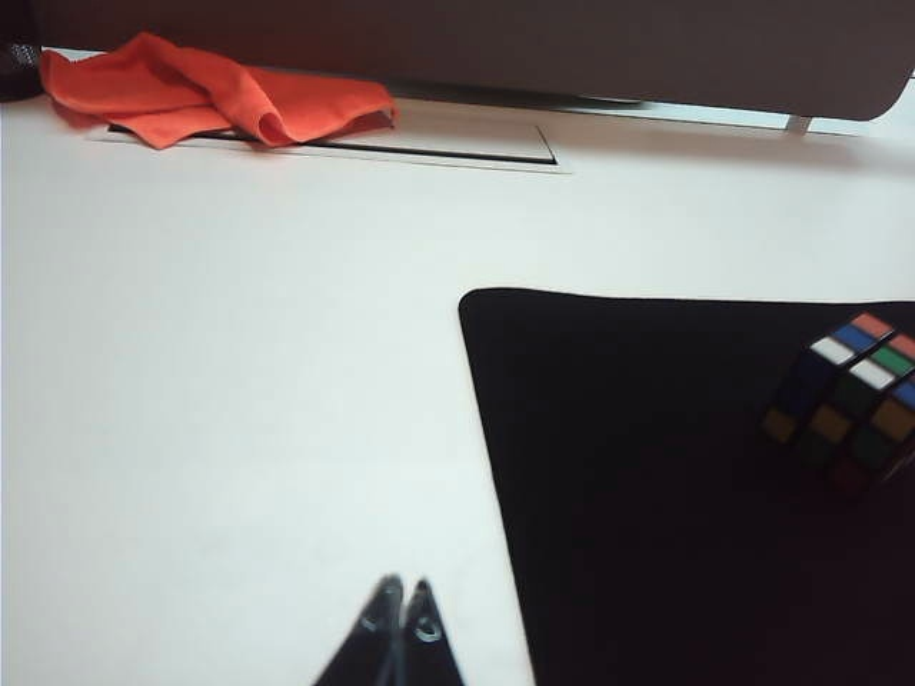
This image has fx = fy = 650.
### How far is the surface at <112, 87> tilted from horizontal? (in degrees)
6

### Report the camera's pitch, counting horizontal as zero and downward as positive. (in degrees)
38

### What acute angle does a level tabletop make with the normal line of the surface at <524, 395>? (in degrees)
89

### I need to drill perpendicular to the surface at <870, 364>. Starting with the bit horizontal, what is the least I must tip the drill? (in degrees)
87

